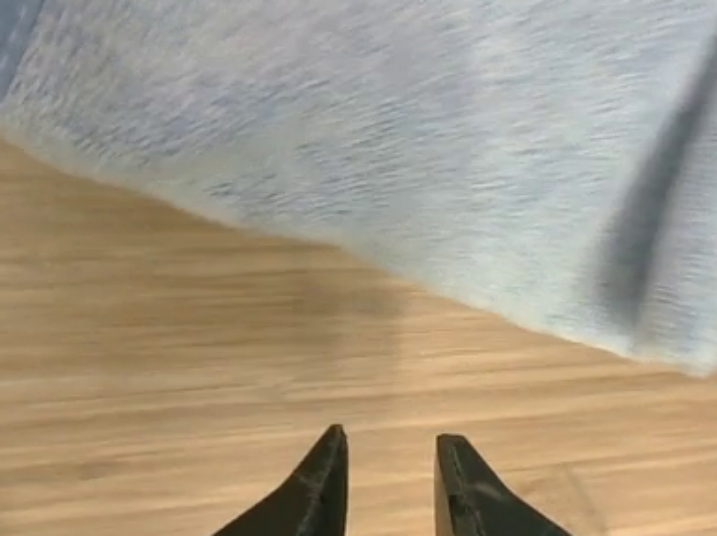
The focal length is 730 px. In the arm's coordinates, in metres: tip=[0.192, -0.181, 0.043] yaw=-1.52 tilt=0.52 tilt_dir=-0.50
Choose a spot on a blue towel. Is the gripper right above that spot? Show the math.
Blue towel: at (570, 120)
Going straight down, the gripper lands at: (355, 374)
Error right in the image ≈ 0.040 m
Error up in the image ≈ 0.062 m
Image right, in the arm's axes = (cos(yaw), sin(yaw)) = (cos(-1.52), sin(-1.52)) = (0.051, -0.999)
Image up, in the arm's axes = (-sin(yaw), cos(yaw)) = (0.999, 0.051)
Move = error right × image right + error up × image up = 0.040 × (0.051, -0.999) + 0.062 × (0.999, 0.051) = (0.064, -0.037) m
Goal = tip + move = (0.192, -0.181) + (0.064, -0.037) = (0.256, -0.218) m
Length of the move = √(0.064² + (-0.037)²) = 0.074 m
Lined up (within 0.02 m)? 0.074 ≥ 0.02, so no
